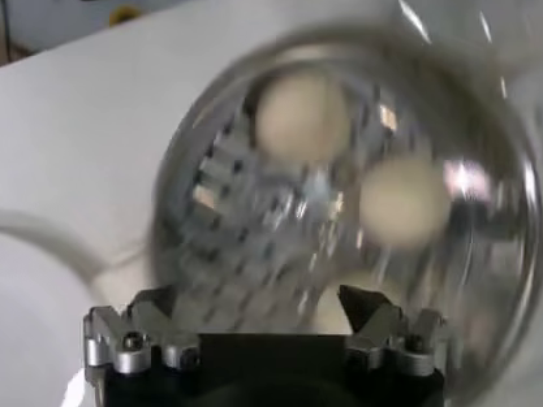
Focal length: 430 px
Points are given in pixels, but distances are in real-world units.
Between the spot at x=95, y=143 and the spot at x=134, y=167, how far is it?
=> 5.0 cm
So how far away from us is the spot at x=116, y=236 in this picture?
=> 46.8 cm
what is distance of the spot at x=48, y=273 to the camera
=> 45.0 cm
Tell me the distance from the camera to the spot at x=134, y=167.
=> 47.1 cm
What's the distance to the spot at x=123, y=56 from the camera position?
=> 46.1 cm
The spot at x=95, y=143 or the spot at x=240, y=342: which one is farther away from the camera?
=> the spot at x=95, y=143
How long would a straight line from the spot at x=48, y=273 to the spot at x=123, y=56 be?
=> 25.4 cm
